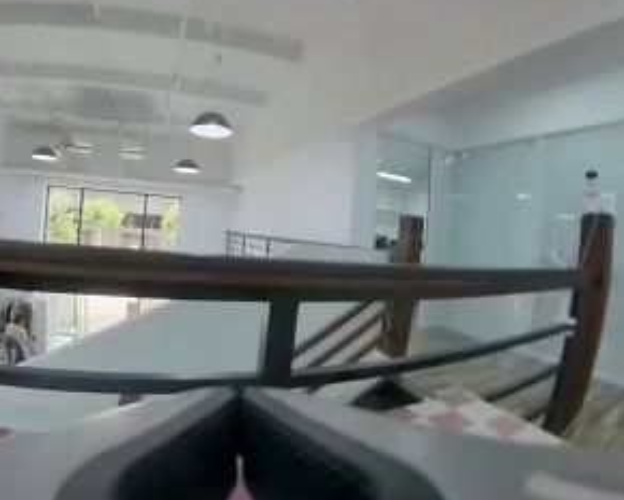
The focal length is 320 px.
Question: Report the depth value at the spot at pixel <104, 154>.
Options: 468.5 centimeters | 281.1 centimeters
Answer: 468.5 centimeters

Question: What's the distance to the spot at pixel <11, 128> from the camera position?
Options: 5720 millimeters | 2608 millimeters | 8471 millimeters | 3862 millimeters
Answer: 3862 millimeters

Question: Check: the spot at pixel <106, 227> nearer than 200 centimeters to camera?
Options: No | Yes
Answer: No

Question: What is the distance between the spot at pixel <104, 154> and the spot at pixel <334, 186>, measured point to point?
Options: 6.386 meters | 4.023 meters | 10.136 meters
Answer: 4.023 meters

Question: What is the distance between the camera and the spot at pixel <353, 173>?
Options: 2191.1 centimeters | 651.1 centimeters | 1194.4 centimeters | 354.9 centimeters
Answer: 354.9 centimeters

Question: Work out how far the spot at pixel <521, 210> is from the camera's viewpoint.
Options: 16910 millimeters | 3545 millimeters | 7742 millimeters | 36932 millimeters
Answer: 3545 millimeters

